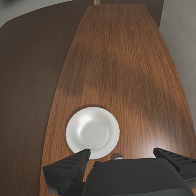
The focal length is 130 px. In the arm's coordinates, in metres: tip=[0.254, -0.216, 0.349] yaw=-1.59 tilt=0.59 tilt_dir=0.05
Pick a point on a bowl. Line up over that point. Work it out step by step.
Bowl: pixel (93, 132)
Going straight down, the gripper lands at: (119, 162)
Offset right in the picture ≈ -0.091 m
Offset up in the picture ≈ 0.107 m
Picture right, in the arm's axes = (cos(yaw), sin(yaw)) = (cos(-1.59), sin(-1.59)) = (-0.019, -1.000)
Picture up, in the arm's axes = (-sin(yaw), cos(yaw)) = (1.000, -0.019)
Move = offset right × picture right + offset up × picture up = -0.091 × (-0.019, -1.000) + 0.107 × (1.000, -0.019) = (0.109, 0.089) m
New position = tip + move = (0.254, -0.216) + (0.109, 0.089) = (0.363, -0.127) m
Length of the move = √(0.109² + 0.089²) = 0.141 m
Already lined up (within 0.02 m)? 0.141 ≥ 0.02, so no
